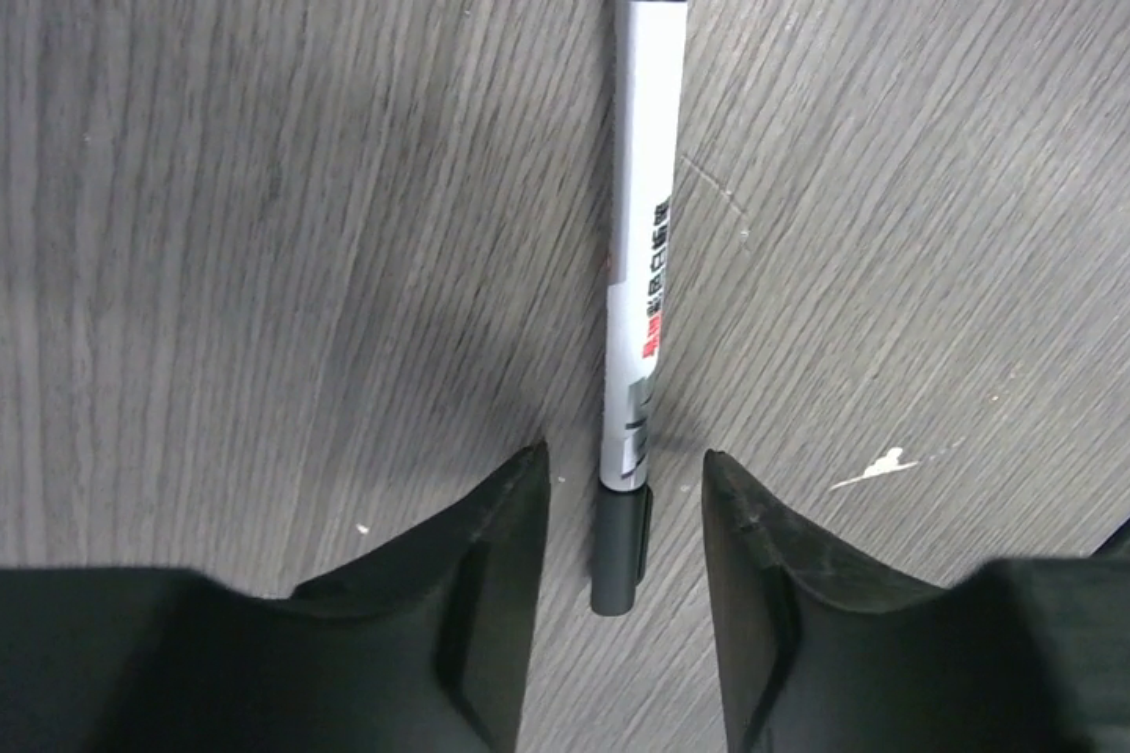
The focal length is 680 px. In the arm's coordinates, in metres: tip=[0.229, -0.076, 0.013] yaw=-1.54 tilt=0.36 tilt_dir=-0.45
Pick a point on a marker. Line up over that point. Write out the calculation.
Marker: at (655, 32)
Where the gripper would land: (622, 461)
Offset right in the picture ≈ 0.005 m
Offset up in the picture ≈ 0.085 m
Picture right, in the arm's axes = (cos(yaw), sin(yaw)) = (cos(-1.54), sin(-1.54)) = (0.031, -1.000)
Picture up, in the arm's axes = (-sin(yaw), cos(yaw)) = (1.000, 0.031)
Move = offset right × picture right + offset up × picture up = 0.005 × (0.031, -1.000) + 0.085 × (1.000, 0.031) = (0.085, -0.002) m
Goal = tip + move = (0.229, -0.076) + (0.085, -0.002) = (0.314, -0.078) m
Length of the move = √(0.085² + (-0.002)²) = 0.085 m
Already lined up (within 0.02 m)? 0.085 ≥ 0.02, so no
